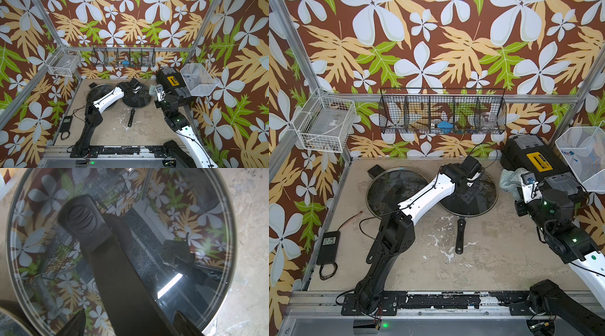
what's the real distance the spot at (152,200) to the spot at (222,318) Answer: 10.2 inches
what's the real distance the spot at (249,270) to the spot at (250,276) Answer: 0.4 inches
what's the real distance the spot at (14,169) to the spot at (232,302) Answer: 22.5 inches
